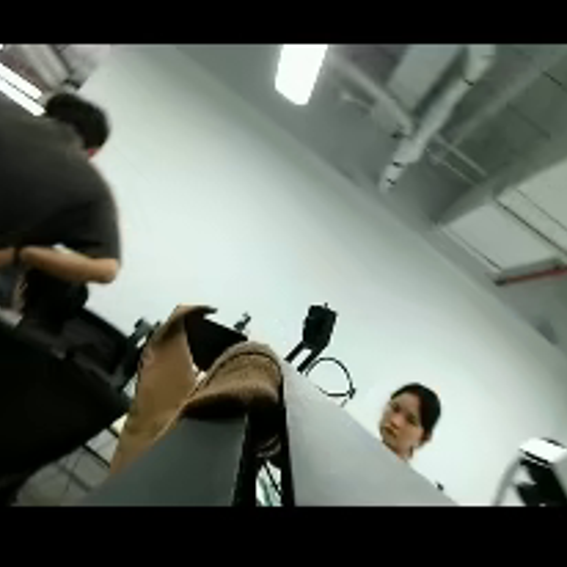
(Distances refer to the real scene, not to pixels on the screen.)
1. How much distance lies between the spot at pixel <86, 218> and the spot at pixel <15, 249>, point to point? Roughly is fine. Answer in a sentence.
In the real scene, the spot at pixel <86, 218> and the spot at pixel <15, 249> are separated by 0.2 meters, point to point.
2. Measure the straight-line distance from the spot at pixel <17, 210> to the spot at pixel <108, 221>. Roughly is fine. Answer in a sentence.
Going straight from the spot at pixel <17, 210> to the spot at pixel <108, 221> covers 0.3 meters.
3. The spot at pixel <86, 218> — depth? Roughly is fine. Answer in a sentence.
The estimated depth of the spot at pixel <86, 218> from the camera is 1.9 meters.
